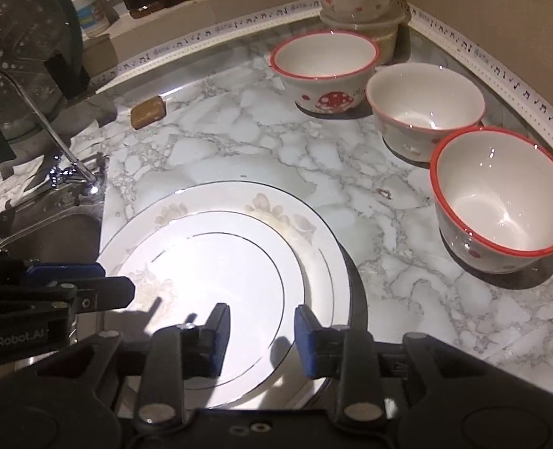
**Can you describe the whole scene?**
A black gripper reaches over white plates stacked on a marble-patterned countertop. Several white bowls with red or pink rims stand towards the back and right, and a small brown block lies near the sink on the left.

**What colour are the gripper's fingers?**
Black

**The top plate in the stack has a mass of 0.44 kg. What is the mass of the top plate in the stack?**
0.44 kg

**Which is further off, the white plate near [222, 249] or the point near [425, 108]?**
the point near [425, 108]

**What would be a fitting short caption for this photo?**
Plates and bowls beside a sink

